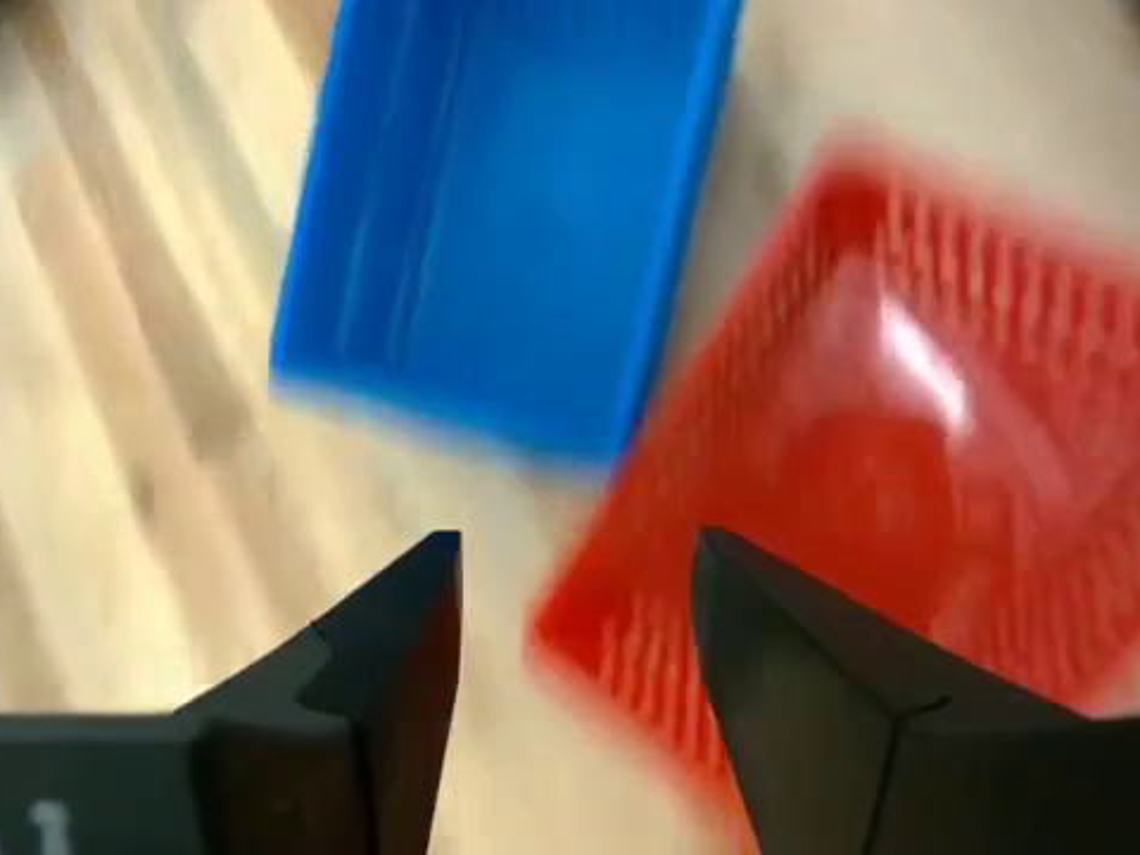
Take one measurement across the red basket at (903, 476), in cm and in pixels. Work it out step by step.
Actual span ≈ 13.7 cm
Opposite edges: (689, 368), (1131, 652)
Span in pixels = √((1131 − 689)² + (652 − 368)²) = 525 px
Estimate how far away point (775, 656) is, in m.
0.079
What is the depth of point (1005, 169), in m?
0.252
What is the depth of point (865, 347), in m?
0.244
